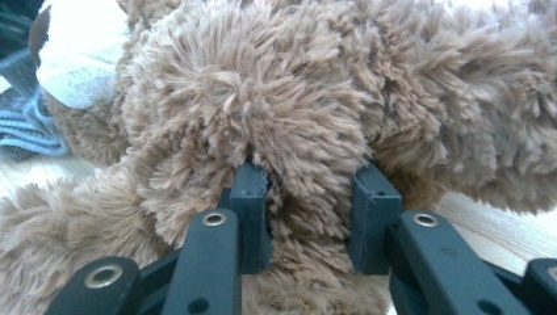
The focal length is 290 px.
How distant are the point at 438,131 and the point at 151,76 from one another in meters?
0.091

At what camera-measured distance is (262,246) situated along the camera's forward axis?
76 mm

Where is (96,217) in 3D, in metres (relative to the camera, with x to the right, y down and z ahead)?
(-0.062, 0.020, 0.096)

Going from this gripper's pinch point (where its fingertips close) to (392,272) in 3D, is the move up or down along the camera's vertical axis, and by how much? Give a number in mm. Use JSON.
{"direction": "down", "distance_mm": 23}

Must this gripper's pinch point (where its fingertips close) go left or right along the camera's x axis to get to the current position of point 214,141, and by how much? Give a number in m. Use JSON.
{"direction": "left", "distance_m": 0.028}

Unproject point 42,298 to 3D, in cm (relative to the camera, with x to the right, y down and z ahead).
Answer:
(-7.2, 4.3, 8.7)

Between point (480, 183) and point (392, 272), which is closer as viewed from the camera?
point (392, 272)

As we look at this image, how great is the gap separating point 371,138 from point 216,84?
1.93 inches

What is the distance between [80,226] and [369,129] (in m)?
0.098

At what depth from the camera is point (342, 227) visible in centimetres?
8.5

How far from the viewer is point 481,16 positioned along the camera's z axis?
7.8 cm

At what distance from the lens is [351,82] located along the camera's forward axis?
3.23 inches

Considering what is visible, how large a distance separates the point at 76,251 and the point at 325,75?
9.7 centimetres

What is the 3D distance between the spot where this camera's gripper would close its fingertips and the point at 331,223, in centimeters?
3.2

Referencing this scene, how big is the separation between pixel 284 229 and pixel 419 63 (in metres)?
0.061

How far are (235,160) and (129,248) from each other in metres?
0.049

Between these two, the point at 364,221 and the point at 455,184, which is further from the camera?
the point at 455,184

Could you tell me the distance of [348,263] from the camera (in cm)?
8.6

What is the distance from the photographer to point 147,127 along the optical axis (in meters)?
0.095

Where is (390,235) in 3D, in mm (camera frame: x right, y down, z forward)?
(28, 20, 72)

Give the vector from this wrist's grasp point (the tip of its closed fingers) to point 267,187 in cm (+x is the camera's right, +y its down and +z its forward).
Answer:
(-1.2, 0.2, -3.0)

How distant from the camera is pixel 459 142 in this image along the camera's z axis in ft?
0.275

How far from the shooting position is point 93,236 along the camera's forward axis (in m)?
0.095

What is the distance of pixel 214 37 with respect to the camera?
87mm
